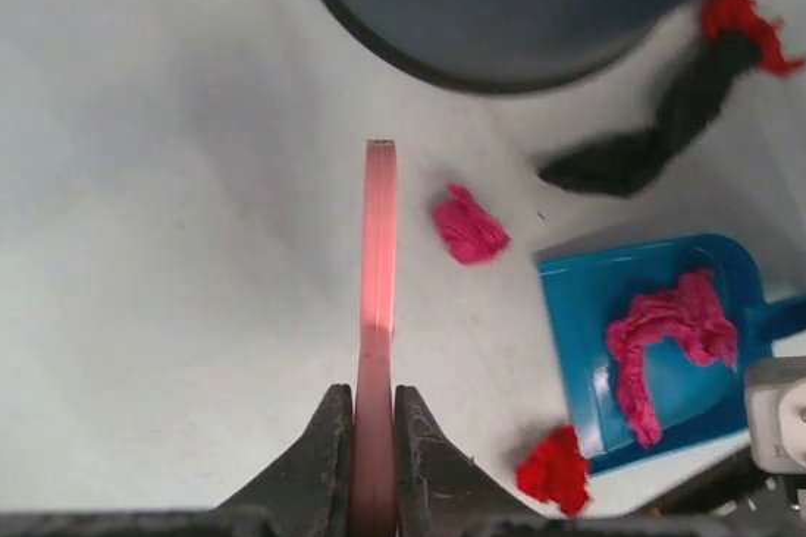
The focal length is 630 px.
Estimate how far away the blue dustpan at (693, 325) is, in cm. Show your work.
Physical size ≈ 11.9 cm
Opposite edges: (675, 240), (717, 438)
Size in the image = √((717 - 675)² + (438 - 240)²) = 202 px
Depth = focal length × physical size / size in the image = 630 × 11.9 / 202 = 37.1 cm
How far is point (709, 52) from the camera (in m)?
0.331
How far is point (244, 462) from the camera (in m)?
0.346
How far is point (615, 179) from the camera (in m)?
0.338
